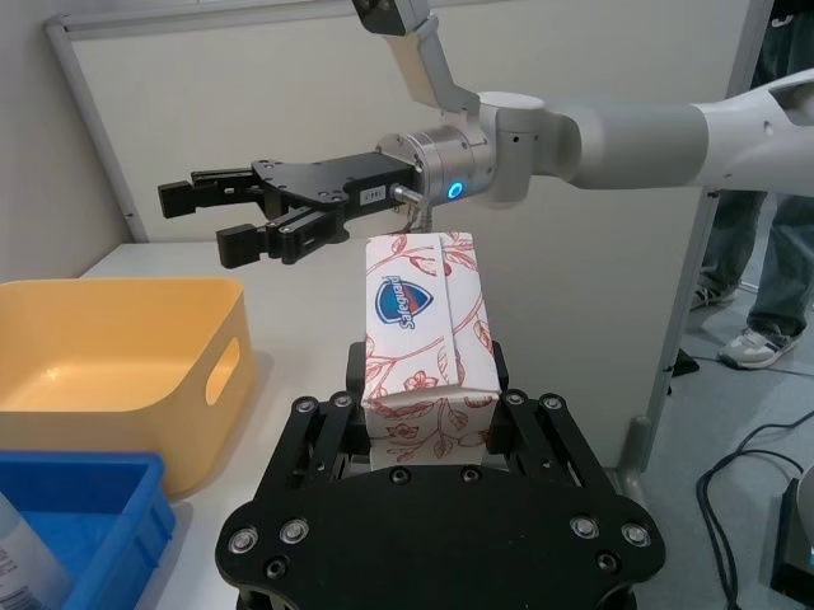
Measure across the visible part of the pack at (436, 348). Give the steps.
Actual size ~ 3.9 cm
Opposite edges: (366, 352), (491, 346)
Size in pixels = sqrt((491 - 366)**2 + (352 - 346)**2) = 125 px
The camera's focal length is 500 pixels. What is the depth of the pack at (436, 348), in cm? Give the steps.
Depth = focal length * actual size / size in pixels = 500 * 3.9 / 125 = 15.6 cm
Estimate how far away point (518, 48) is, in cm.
69.1
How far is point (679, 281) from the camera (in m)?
0.889
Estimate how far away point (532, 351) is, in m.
1.001
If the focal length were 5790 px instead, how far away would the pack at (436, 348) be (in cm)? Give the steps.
Depth = focal length * actual size / size in pixels = 5790 * 3.9 / 125 = 180.6 cm
